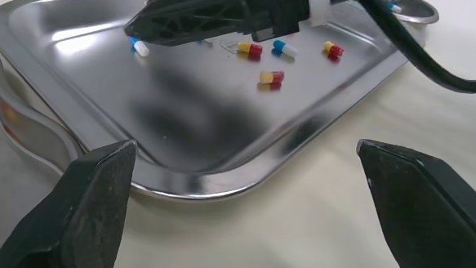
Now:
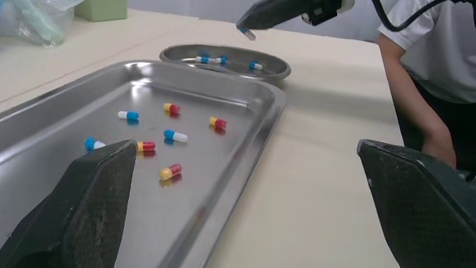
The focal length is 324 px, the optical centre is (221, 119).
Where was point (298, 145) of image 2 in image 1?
[421, 98]
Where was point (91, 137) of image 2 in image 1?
hidden
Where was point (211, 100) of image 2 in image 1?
[332, 28]
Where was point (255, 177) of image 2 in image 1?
[360, 112]
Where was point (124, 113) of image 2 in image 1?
hidden
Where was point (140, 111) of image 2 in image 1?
hidden
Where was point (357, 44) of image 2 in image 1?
out of view
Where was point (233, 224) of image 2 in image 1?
[323, 146]
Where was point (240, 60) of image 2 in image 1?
out of view
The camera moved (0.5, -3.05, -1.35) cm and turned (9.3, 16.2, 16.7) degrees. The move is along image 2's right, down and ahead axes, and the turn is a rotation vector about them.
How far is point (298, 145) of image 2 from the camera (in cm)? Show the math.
In image 1: (421, 98)
Lens distortion: small
Corrected for the turn = (421, 98) rotated by (-9.3, -16.2, -16.7) degrees = (305, 112)
Disparity in y = 112 - 145 = -33 px
Pixels from centre = 112 - 119 = -7 px
Depth = (focal length * move down - pixels from centre * move ahead) / disparity = (324 * (-3.05) - (-7) * (-1.35)) / (-33) = (-988.2 - 9.45) / (-33) = -997.65 / (-33) = 30.2 cm
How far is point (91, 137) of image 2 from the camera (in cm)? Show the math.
In image 1: hidden, so can't triangulate
Estimated depth: about 28.3 cm
